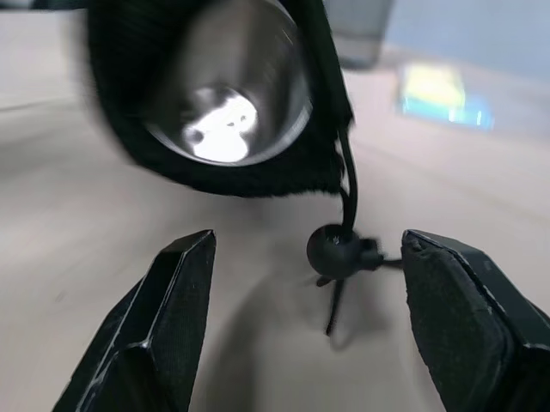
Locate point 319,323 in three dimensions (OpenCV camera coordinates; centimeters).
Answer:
(1.7, 4.1, 11.9)

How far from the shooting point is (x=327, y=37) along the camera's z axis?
0.328ft

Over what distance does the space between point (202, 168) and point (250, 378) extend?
0.214ft

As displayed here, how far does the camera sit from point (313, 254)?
11.0cm

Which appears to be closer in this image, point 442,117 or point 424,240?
point 424,240

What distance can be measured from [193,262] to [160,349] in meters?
0.025

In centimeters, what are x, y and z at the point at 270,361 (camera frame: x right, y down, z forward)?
(0.0, 4.9, 10.6)

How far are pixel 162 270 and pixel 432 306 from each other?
0.205 feet

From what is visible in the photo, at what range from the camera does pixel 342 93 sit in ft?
0.341

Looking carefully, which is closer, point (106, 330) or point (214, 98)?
point (106, 330)

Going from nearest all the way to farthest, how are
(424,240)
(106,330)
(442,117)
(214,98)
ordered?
(106,330) < (424,240) < (214,98) < (442,117)

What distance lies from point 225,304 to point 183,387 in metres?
0.052

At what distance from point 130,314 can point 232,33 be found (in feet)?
0.316

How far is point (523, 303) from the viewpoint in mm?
62

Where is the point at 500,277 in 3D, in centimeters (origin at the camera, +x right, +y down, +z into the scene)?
(4.6, 1.4, 6.7)

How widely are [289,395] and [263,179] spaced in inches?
2.54

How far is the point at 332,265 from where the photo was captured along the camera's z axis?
0.107 m

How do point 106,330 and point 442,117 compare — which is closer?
point 106,330

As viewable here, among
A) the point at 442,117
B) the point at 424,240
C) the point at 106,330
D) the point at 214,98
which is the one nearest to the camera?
the point at 106,330

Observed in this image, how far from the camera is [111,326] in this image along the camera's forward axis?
6.2cm

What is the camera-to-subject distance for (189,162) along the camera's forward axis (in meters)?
0.104

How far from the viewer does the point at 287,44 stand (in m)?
0.110

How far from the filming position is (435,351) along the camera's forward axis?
7.6cm
